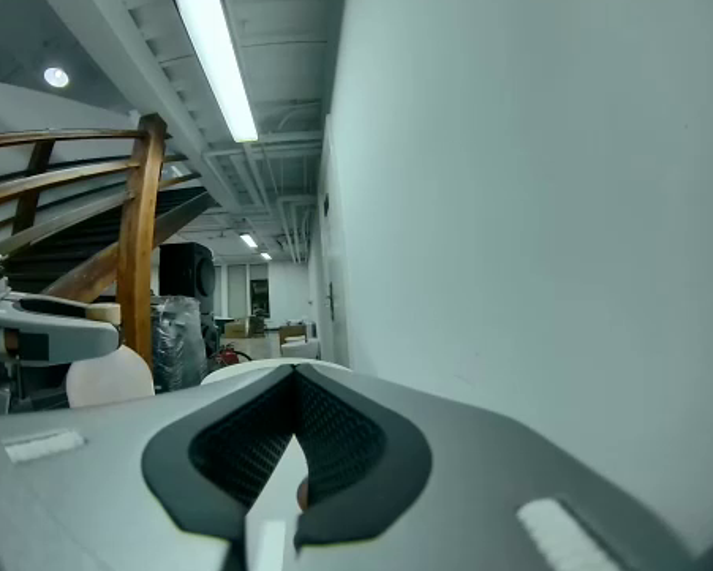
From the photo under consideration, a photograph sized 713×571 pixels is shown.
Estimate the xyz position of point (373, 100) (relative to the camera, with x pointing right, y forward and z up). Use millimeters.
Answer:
(72, 561, 507)

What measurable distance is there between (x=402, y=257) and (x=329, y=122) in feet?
3.467

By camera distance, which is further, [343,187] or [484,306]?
[343,187]

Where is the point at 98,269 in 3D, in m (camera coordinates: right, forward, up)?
(-1.248, 0.758, 0.036)

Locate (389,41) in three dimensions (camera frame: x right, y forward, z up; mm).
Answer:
(109, 392, 538)

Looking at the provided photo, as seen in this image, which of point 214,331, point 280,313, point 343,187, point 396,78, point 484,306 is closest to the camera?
point 484,306

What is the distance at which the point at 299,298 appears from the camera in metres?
4.255

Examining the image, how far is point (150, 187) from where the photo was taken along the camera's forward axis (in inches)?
39.13

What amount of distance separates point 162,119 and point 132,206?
0.660m

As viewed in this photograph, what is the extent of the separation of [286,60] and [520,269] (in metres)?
1.643

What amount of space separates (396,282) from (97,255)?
54.00 inches

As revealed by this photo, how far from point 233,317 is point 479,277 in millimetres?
4325

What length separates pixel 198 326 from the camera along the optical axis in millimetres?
1723

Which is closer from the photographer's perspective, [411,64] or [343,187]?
[411,64]

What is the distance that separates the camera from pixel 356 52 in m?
0.592

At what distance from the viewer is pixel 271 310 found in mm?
4092

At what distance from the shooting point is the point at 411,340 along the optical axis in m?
0.554

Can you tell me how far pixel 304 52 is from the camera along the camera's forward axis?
1.007m

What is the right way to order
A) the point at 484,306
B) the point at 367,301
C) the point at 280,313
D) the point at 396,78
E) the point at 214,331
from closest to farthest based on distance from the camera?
the point at 484,306 < the point at 396,78 < the point at 367,301 < the point at 214,331 < the point at 280,313

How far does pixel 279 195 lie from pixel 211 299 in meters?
1.465

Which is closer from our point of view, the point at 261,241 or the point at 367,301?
the point at 367,301

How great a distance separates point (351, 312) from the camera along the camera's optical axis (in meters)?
1.172

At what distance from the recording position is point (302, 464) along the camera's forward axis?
0.400 metres
